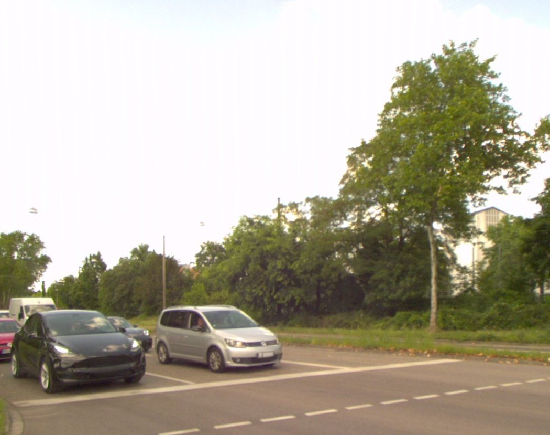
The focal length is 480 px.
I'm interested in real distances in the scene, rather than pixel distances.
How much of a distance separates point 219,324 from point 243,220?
25.8 meters

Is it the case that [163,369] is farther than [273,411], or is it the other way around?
[163,369]

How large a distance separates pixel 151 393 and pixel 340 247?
2642cm

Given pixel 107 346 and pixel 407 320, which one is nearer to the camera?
pixel 107 346

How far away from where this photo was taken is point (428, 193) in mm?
21816

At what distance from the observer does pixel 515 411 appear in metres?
6.85

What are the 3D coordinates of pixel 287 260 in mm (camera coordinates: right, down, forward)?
(955, 3104, 34492)

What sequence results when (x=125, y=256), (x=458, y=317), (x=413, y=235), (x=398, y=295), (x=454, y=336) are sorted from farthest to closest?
(x=125, y=256), (x=413, y=235), (x=398, y=295), (x=458, y=317), (x=454, y=336)

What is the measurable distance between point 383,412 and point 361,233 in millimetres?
22869

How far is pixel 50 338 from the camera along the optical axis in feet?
31.2

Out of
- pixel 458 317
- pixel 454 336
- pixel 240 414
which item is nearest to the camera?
pixel 240 414

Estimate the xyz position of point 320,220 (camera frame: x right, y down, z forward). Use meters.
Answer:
(3.01, 0.30, 31.74)

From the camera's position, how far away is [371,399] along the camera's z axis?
25.7 feet

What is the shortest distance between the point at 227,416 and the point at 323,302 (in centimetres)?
3035

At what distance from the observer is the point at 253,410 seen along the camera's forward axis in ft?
24.1

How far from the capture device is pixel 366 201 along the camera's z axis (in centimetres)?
2950

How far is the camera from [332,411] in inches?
278

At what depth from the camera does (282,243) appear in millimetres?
32990

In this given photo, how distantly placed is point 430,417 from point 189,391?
4879mm

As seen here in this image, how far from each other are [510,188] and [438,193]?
21.0 ft

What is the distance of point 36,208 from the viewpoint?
3078cm

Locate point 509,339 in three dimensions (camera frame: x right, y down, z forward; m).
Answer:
(10.08, 5.20, 19.88)

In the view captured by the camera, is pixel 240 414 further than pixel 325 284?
No
